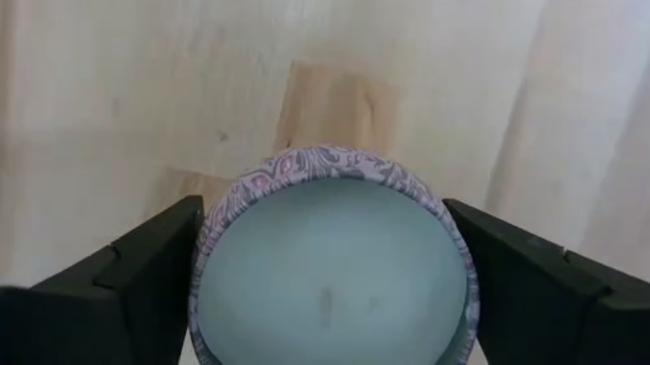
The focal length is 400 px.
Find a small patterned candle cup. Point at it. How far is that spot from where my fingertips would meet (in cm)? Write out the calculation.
Where the fingertips would meet: at (330, 216), depth ≈ 11.0 cm
Small patterned candle cup: at (334, 282), depth ≈ 8.6 cm
Ahead = object depth - fingertip depth = 8.6 - 11.0 = -2.4 cm
Right of the fingertips ≈ -0.1 cm
Down from the fingertips ≈ 1.0 cm
Straight-line distance = √(ahead² + right² + down²) = √((-2.4)² + (-0.1)² + 1.0²) = 2.6 cm
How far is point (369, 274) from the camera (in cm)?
8.6
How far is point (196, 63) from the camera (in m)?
0.140
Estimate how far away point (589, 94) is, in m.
0.153
